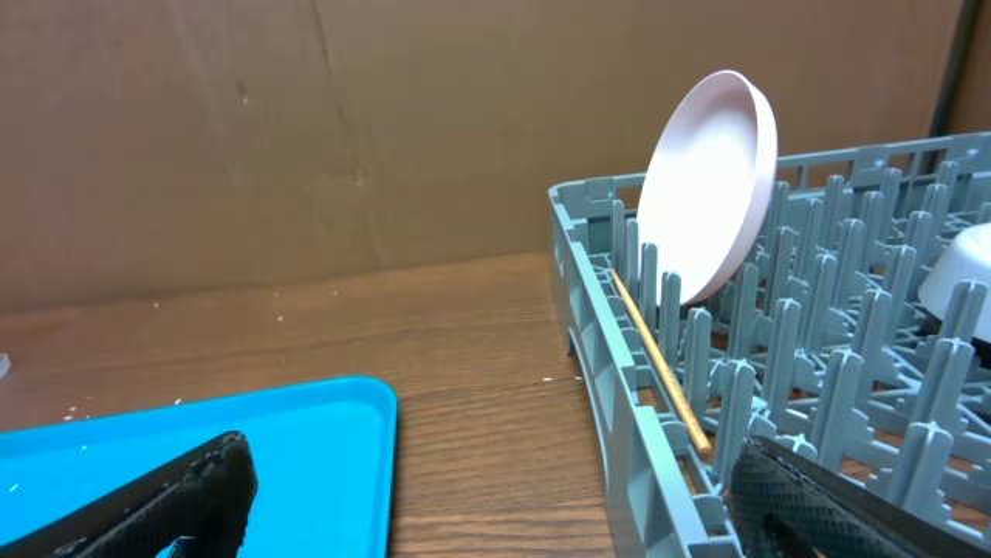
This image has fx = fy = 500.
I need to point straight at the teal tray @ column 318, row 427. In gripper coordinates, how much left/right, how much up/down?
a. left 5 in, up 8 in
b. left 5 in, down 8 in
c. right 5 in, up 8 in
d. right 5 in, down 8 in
b.
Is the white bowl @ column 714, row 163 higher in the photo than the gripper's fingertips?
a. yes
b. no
a.
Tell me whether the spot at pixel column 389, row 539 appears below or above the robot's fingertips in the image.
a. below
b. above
a.
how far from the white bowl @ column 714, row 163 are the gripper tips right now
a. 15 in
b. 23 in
a.
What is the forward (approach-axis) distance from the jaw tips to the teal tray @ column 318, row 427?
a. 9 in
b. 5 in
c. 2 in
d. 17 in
a.
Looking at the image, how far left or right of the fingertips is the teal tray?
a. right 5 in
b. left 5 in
b.
